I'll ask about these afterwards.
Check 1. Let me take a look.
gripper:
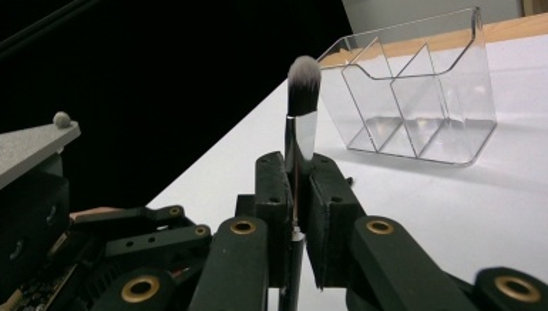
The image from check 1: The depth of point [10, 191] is 118 millimeters.
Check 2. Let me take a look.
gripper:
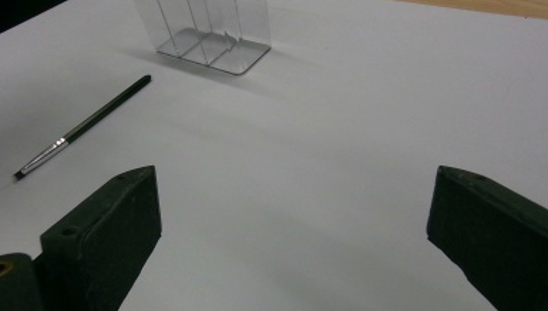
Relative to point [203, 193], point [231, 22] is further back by 50 millimeters.
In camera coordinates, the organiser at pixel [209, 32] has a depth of 278 millimeters.
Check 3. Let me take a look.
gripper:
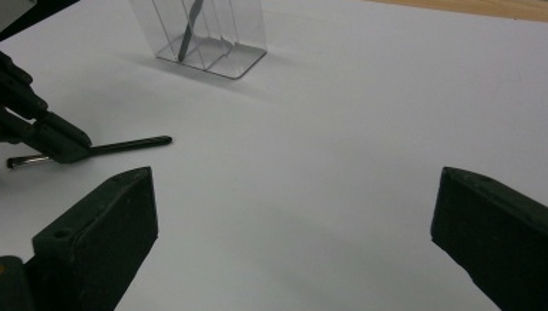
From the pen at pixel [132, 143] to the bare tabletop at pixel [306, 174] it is 151 millimeters.
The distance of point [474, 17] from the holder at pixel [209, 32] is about 277 millimeters.
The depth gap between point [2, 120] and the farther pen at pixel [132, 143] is 52 millimeters.
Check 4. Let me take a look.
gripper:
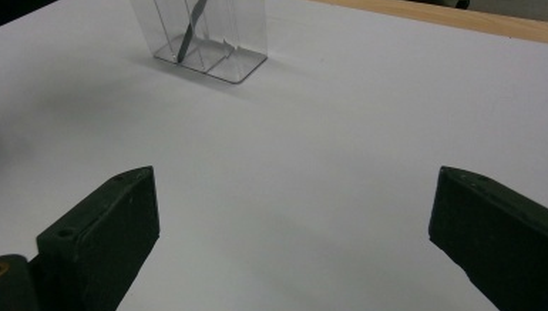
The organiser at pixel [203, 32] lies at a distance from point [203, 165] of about 126 millimeters.
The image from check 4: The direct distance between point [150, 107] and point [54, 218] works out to 124 millimeters.
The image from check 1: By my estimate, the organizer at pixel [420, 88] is 223 millimeters from the camera.
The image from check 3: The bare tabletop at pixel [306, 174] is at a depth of 223 millimeters.
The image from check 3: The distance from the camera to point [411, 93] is 267 millimeters.
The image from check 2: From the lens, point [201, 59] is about 313 millimeters away.
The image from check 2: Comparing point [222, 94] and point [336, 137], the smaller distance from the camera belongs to point [336, 137].
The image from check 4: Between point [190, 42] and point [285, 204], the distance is 188 millimeters.
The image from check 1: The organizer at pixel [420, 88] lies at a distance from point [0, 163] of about 240 millimeters.
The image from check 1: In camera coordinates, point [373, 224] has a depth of 73 millimeters.
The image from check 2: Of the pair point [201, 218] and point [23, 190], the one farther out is point [23, 190].
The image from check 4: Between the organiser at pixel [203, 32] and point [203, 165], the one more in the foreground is point [203, 165].
